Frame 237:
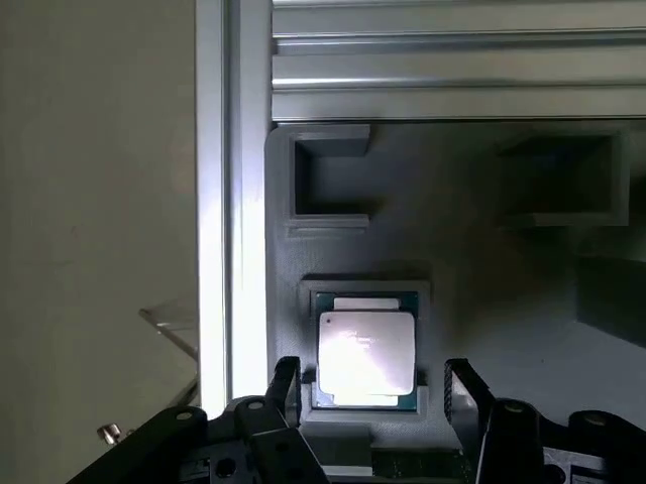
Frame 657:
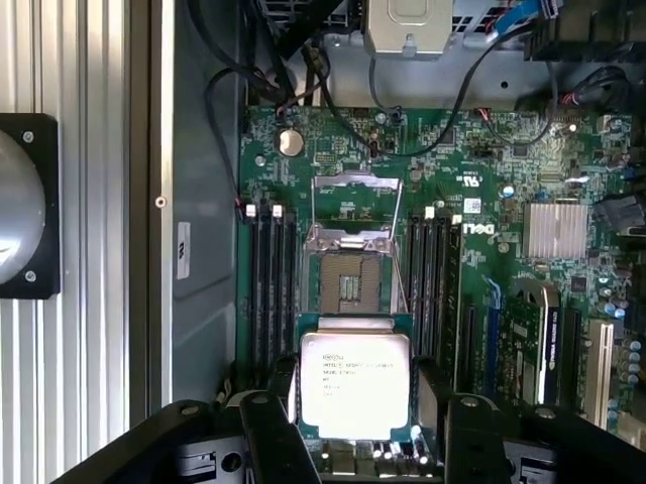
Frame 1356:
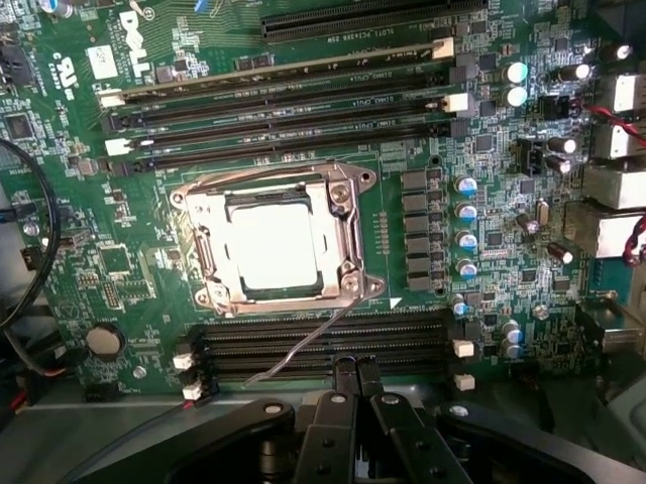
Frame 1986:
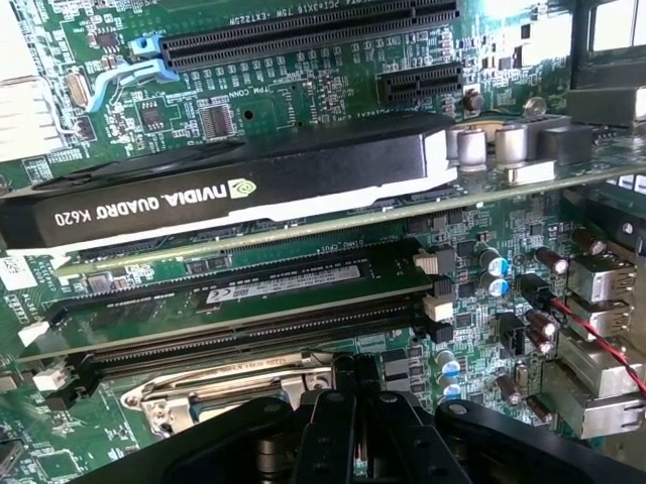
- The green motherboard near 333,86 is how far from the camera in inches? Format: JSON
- {"estimate_in": 5.2}
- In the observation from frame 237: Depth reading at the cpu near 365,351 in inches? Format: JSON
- {"estimate_in": 6.7}
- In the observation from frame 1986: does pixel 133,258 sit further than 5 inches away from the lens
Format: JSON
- {"estimate": false}
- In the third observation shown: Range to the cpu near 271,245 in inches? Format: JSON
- {"estimate_in": 7.7}
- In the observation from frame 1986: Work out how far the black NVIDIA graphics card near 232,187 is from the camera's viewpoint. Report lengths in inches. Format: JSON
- {"estimate_in": 2.8}
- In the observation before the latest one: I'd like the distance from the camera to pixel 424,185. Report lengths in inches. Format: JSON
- {"estimate_in": 7.1}
